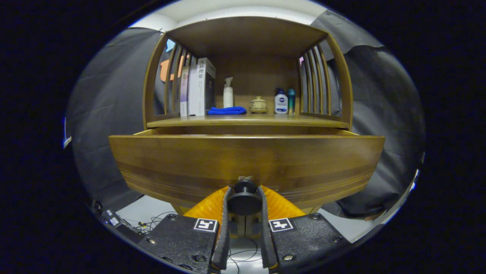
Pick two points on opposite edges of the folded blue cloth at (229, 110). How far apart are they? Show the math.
Real size ≈ 14.3 cm
Edge pixels: (208, 111), (246, 110)
Size in pixels = √((246 − 208)² + (111 − 110)²) = 38 px
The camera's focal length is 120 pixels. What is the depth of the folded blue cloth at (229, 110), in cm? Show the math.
Depth = focal length × real size ÷ size in pixels = 120 × 14.3 ÷ 38 = 45.2 cm
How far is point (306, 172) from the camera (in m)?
0.141
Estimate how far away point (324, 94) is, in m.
0.348
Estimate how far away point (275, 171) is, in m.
0.139
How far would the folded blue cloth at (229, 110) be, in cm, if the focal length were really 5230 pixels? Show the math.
Depth = focal length × real size ÷ size in pixels = 5230 × 14.3 ÷ 38 = 1968.1 cm
